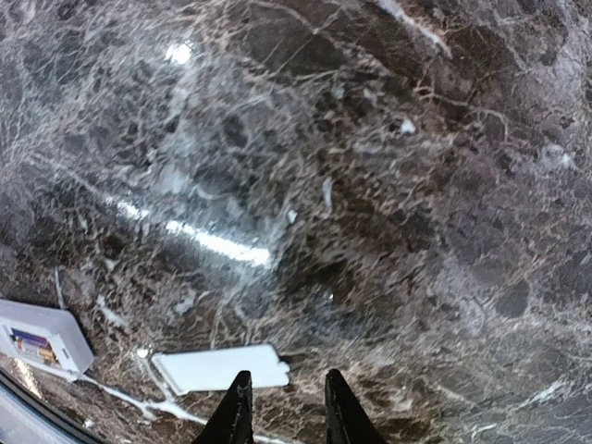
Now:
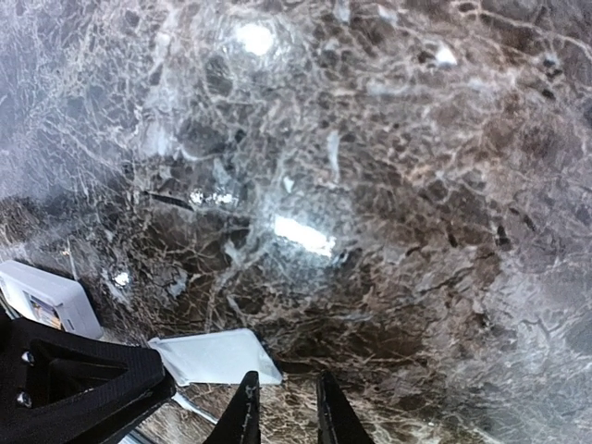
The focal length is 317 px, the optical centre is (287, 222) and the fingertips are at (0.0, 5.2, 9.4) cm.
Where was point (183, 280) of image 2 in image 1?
[191, 298]
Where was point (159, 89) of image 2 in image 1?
[175, 136]
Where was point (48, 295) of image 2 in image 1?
[40, 327]
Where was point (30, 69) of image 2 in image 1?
[12, 100]
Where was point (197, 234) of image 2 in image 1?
[208, 258]
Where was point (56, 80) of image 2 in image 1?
[50, 115]
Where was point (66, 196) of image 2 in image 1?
[57, 229]
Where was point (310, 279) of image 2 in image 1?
[307, 286]
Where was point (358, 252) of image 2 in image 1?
[344, 262]
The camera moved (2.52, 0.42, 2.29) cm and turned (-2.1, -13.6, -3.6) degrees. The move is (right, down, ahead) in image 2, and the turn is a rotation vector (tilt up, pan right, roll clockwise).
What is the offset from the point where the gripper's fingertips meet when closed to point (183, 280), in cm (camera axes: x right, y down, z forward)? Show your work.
Match in image 1: (191, 298)
Lens distortion: small
With the camera's turn undone = (191, 298) rotated by (2.1, 13.6, 3.6) degrees = (265, 279)
Parallax in x = 265 − 183 = 82 px
Pixels from centre = 265 − 287 = -22 px
Depth = (focal length × move right − pixels from centre × move ahead) ÷ parallax = (317 × 2.52 − (-22) × 2.29) ÷ 82 = (798.84 − (-50.38)) ÷ 82 = 849.22 ÷ 82 = 10.4 cm
Right of the camera ≈ -3.6 cm
Down from the camera ≈ 2.0 cm
From the fingertips = (right, down, depth) − fingertips = (-3.6, 2.0, 10.4) − (0.0, 5.2, 9.4) = (-3.6, -3.2, 1.0) cm
If I closed now, would that point be between the fingertips? no
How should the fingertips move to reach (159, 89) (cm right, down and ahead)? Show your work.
Match in image 1: (175, 136)
Lens distortion: too large to triangulate
Depth ≈ 7.9 cm
Right of the camera ≈ -3.6 cm
Down from the camera ≈ -3.8 cm
From the fingertips = (right, down, depth) − fingertips = (-3.6, -3.8, 7.9) − (0.0, 5.2, 9.4) = (-3.6, -9.0, -1.5) cm
If I closed now, would that point be between the fingertips? no
